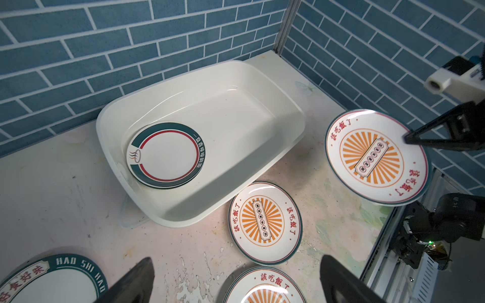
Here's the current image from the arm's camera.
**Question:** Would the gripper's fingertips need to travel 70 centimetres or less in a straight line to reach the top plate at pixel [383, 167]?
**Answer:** Yes.

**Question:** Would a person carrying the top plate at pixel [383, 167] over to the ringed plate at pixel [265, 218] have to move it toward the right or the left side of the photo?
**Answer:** Left.

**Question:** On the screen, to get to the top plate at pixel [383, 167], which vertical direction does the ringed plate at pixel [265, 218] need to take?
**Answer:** Up.

